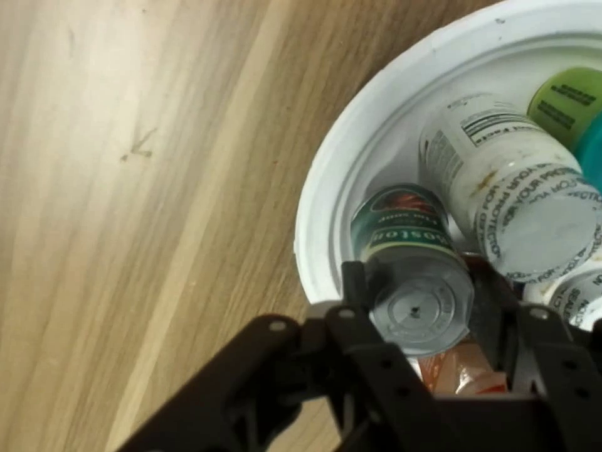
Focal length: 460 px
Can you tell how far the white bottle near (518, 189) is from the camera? 143mm.
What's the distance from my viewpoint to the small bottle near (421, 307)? 157mm.
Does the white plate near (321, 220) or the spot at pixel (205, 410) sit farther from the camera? The white plate near (321, 220).
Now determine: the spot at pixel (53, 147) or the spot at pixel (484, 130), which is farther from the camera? The spot at pixel (53, 147).
